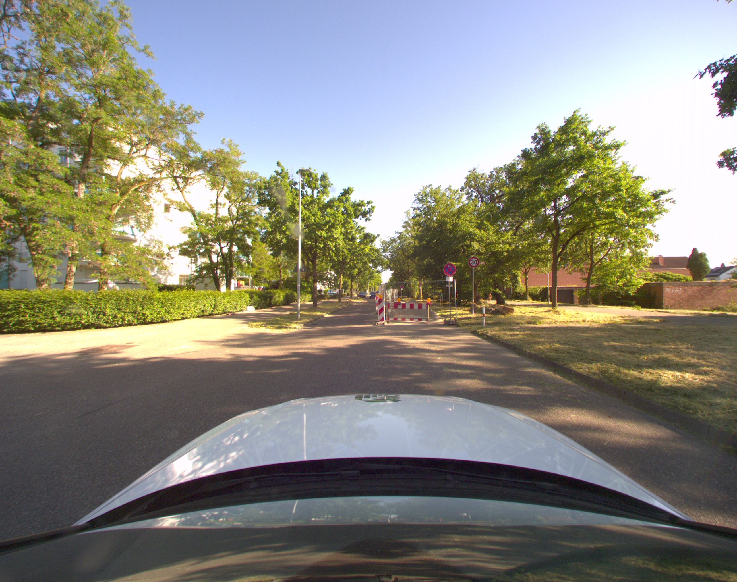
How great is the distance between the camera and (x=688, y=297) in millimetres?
21578

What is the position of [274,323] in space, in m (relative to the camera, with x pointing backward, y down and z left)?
(-13.36, 1.61, 4.80)

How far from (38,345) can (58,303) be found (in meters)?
2.72

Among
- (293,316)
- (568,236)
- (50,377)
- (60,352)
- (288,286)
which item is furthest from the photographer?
(288,286)

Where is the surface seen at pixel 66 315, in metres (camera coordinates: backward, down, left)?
(-10.63, 1.00, 11.82)

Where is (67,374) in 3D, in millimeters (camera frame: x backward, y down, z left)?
(-5725, 1740, 6364)

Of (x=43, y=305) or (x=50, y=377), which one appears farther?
(x=43, y=305)

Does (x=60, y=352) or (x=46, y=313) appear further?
(x=46, y=313)

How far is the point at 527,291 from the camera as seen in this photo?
113 ft

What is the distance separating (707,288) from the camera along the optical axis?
21.5 m

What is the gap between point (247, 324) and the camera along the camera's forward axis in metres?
13.1

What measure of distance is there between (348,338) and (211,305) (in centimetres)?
1123

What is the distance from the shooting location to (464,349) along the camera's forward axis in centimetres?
730

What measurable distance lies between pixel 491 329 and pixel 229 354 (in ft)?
27.4

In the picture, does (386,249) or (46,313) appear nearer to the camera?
(46,313)

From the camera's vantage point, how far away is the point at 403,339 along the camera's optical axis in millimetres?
8739

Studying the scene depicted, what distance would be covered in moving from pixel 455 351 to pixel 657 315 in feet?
50.3

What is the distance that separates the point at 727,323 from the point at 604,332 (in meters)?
6.93

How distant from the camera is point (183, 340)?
9.46 meters

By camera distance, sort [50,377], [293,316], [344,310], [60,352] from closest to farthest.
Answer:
[50,377] < [60,352] < [293,316] < [344,310]

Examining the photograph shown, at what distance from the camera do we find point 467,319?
13.1 metres

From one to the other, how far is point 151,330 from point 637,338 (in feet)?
55.0

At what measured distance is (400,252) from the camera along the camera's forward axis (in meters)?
46.8
